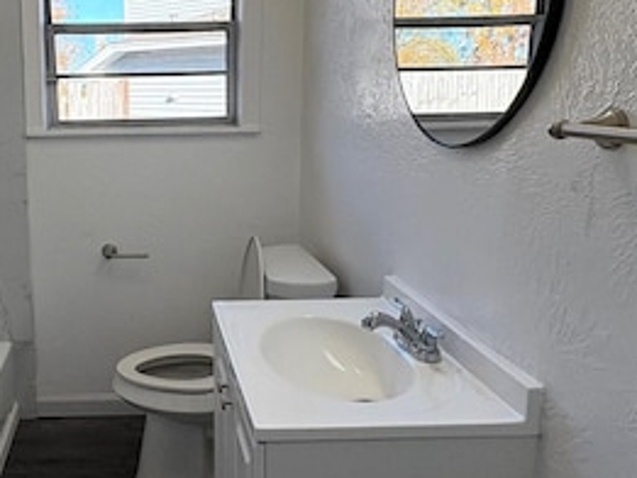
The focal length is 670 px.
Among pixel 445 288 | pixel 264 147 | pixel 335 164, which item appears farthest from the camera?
pixel 264 147

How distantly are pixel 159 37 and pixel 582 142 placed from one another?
1916 mm

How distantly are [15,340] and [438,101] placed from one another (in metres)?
2.00

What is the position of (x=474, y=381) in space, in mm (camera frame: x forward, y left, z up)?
(1447, -273, -266)

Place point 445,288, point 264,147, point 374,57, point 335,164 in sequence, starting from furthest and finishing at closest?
1. point 264,147
2. point 335,164
3. point 374,57
4. point 445,288

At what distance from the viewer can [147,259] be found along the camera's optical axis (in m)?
2.72

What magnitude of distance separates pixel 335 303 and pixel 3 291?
1514 millimetres

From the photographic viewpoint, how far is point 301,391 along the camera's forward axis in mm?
1339

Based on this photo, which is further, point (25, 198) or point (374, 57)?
point (25, 198)

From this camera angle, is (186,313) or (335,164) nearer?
(335,164)

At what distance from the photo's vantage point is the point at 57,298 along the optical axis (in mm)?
2657

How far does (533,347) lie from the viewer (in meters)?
1.32

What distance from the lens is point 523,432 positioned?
4.30 ft

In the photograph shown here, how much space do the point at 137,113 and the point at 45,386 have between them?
1.22m

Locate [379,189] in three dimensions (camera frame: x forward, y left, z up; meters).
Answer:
(1.96, -0.14, 0.15)

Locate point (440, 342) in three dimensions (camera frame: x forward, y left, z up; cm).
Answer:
(157, -23, -21)

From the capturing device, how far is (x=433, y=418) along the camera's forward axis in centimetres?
129

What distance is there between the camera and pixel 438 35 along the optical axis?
1523 mm

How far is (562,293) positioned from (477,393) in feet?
0.93

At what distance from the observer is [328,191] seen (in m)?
2.43

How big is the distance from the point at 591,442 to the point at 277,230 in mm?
1776

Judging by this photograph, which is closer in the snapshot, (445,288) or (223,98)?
(445,288)

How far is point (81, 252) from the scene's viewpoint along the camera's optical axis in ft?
8.67
